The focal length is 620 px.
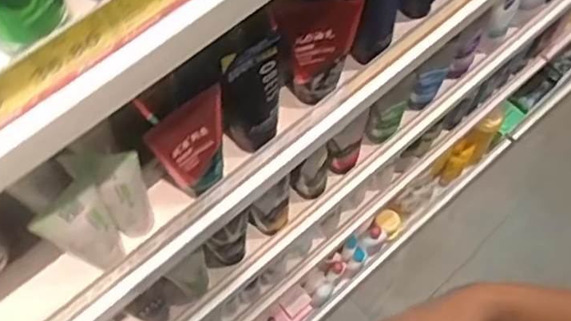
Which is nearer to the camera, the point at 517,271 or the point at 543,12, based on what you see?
the point at 543,12

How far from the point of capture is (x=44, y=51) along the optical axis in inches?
11.99

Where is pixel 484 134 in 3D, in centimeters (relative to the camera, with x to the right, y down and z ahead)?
(45.3, -5.9, 145.0)

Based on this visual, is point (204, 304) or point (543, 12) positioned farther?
point (543, 12)

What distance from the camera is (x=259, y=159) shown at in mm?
628

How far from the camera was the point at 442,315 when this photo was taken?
43.4 centimetres

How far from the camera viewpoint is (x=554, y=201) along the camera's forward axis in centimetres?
176.6

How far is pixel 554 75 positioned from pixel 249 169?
111.3cm

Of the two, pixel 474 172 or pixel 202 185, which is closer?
pixel 202 185

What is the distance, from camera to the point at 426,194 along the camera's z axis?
4.981 feet

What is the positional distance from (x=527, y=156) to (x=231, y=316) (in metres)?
0.97

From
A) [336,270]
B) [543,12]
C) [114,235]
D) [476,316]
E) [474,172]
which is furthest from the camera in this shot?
[474,172]

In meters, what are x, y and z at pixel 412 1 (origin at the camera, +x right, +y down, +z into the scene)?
(0.139, -0.174, 0.695)

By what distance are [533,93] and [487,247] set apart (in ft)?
1.37

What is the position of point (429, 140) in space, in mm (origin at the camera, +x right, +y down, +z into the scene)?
(281, -40, 1239)

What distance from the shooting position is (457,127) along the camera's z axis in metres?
1.29

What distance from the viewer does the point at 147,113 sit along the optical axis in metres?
0.56

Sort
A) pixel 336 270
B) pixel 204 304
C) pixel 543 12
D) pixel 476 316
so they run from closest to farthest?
pixel 476 316
pixel 204 304
pixel 543 12
pixel 336 270

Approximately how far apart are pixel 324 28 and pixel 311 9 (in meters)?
0.03

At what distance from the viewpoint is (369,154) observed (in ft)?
3.09

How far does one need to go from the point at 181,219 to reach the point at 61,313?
136 mm

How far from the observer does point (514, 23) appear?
102.8cm

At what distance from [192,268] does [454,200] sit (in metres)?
0.97
